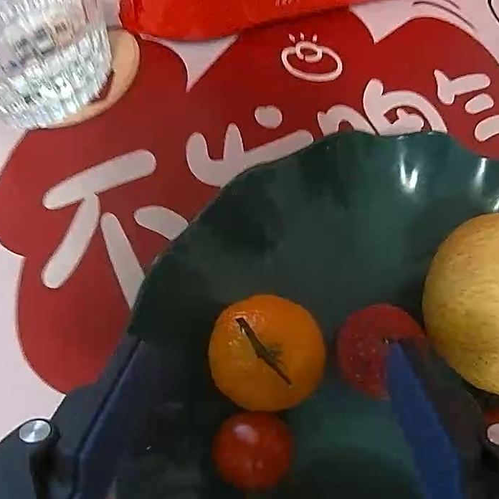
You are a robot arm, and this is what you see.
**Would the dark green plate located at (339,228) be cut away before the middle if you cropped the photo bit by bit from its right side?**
Yes.

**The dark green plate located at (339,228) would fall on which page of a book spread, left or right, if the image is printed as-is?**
Right.

